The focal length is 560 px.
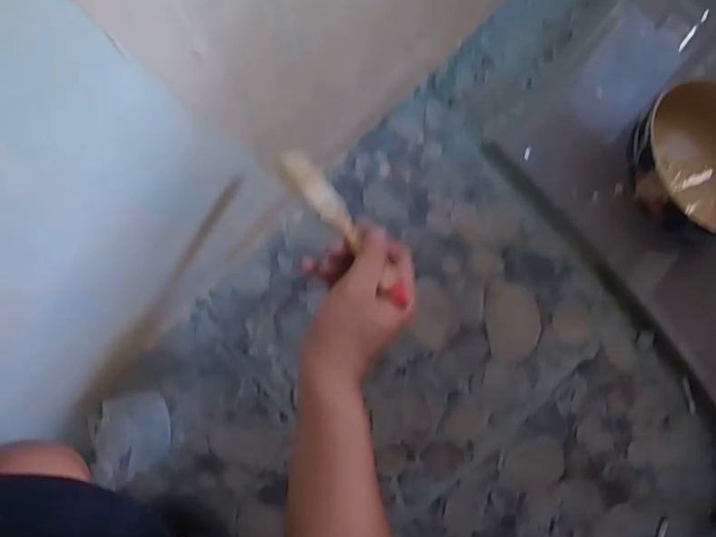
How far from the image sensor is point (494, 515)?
2.075ft

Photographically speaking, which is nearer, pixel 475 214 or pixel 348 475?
pixel 348 475

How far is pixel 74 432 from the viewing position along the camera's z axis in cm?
63.4

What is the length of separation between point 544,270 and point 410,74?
288mm

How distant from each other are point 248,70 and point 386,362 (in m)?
0.394

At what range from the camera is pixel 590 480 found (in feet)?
2.057

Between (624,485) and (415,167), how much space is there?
1.611 feet

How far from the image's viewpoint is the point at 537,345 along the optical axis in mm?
654

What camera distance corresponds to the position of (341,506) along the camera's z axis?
0.380 metres

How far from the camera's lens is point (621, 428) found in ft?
2.072

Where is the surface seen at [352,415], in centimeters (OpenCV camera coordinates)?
(-0.1, 10.8, 40.4)

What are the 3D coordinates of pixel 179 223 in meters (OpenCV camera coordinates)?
(-0.160, -0.040, 0.483)

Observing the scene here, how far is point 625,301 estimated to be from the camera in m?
0.644

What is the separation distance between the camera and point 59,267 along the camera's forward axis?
37.1 centimetres

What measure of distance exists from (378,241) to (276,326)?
0.285 meters

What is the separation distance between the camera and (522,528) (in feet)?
2.050

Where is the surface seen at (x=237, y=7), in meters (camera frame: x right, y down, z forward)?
(-0.070, -0.165, 0.317)

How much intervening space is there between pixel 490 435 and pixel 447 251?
9.00 inches

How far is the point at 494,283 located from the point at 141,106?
47.3 centimetres

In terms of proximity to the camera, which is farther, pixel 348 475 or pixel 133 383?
pixel 133 383

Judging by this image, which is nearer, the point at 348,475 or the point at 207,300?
the point at 348,475
